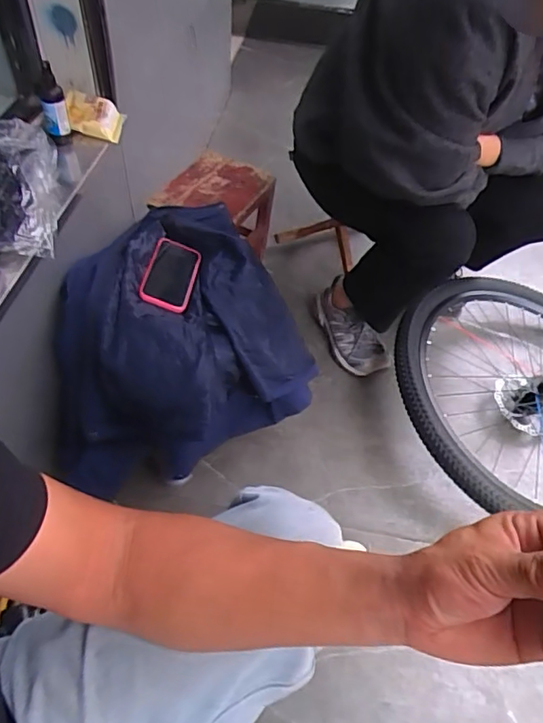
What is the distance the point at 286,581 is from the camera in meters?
0.375

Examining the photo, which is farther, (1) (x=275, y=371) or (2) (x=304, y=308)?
(2) (x=304, y=308)

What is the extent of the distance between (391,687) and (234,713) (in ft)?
1.548

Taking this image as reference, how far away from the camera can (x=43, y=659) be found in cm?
44.6

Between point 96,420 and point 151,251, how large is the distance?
1.018 ft

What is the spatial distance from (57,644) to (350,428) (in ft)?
2.574

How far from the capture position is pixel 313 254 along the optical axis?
149.6 centimetres

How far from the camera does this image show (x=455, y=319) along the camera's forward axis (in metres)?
1.298

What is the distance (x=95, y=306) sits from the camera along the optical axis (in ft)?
2.804

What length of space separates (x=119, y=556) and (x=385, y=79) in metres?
0.738

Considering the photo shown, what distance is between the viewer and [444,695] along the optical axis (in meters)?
0.849

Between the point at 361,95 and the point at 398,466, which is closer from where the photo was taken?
the point at 361,95

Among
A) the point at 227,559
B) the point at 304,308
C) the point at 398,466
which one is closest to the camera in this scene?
the point at 227,559

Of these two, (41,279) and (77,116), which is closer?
(41,279)

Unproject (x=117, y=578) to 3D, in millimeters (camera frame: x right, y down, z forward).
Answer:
(-116, 163, 402)

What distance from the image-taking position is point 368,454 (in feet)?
3.655

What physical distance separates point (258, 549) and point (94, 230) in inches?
36.34

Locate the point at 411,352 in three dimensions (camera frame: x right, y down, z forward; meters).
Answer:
(0.271, -0.018, 1.035)

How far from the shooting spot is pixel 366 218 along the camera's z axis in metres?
1.022

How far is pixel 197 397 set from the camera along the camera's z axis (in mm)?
825

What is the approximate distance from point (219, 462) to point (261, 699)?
1.978 feet

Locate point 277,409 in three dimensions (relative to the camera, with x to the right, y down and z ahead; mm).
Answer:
(11, 91, 1019)

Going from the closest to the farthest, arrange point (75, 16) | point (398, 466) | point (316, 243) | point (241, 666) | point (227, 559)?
point (227, 559), point (241, 666), point (75, 16), point (398, 466), point (316, 243)
